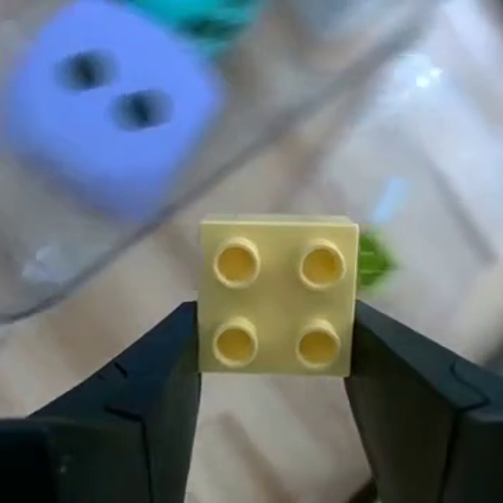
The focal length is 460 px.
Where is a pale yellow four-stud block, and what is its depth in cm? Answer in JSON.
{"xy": [278, 295], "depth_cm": 8.9}
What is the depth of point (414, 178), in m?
0.32
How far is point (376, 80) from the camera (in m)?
0.32
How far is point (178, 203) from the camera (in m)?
0.28
